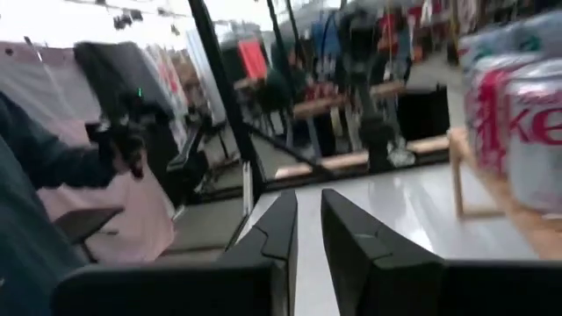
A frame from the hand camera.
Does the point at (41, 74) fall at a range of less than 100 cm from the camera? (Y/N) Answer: N
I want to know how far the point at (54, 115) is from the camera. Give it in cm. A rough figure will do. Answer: 128 cm
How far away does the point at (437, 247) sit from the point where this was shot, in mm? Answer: 460 mm
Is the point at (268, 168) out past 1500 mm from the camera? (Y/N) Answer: N
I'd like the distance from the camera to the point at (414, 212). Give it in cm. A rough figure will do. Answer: 55 cm
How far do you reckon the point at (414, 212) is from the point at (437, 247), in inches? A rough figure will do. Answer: 4 in
